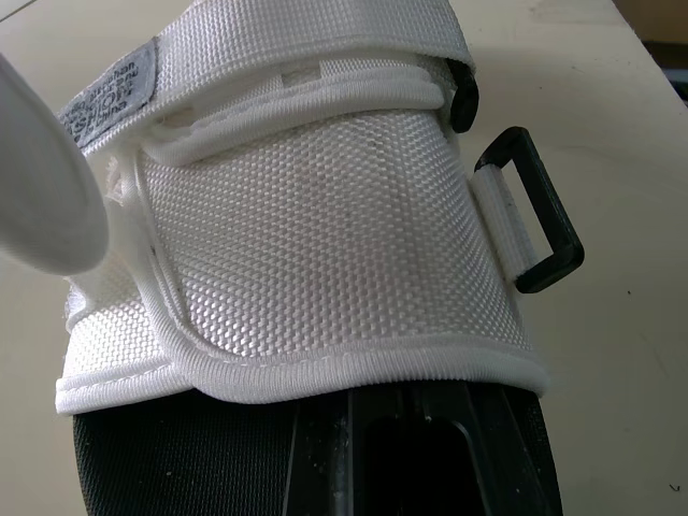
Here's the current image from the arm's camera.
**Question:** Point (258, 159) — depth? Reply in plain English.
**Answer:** 7.2 centimetres, roughly.

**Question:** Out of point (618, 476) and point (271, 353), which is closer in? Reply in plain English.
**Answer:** I'd say point (271, 353).

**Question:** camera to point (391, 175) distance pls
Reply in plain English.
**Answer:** Its depth is about 7.3 centimetres.

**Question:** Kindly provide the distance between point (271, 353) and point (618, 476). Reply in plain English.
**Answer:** approx 8.7 centimetres

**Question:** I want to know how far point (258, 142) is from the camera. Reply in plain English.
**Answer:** Depth: 7.3 centimetres.

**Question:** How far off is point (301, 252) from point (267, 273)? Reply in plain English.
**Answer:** That's roughly 0.7 centimetres.

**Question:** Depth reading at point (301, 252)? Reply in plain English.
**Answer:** Its depth is about 6.8 centimetres.

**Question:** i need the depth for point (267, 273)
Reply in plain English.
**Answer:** 6.8 centimetres from the camera.

